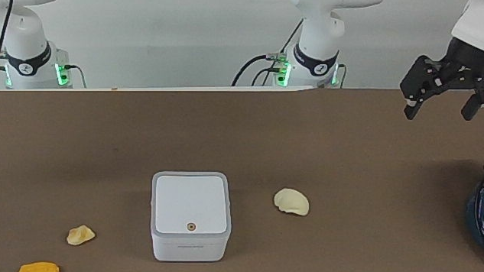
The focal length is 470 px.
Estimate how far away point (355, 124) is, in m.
1.178
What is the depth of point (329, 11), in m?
1.171
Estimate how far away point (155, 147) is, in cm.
113.0
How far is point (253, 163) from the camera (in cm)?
110.9
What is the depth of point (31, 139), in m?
1.137
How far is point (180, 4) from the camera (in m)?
1.759
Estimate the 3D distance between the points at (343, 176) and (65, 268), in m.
0.651
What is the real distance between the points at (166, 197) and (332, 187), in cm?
41.1
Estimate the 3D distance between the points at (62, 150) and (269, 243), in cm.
52.5
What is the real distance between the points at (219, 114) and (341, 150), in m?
0.311
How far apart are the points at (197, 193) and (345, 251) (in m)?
0.340
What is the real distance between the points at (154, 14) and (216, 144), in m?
0.853
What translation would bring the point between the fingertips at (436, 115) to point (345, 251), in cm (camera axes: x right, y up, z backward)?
-5.1, -24.8, -24.8
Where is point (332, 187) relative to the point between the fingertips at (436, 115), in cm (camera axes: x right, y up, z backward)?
-4.8, -11.6, -34.4
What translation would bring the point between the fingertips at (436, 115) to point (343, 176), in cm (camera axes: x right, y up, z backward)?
-1.7, -9.1, -35.7
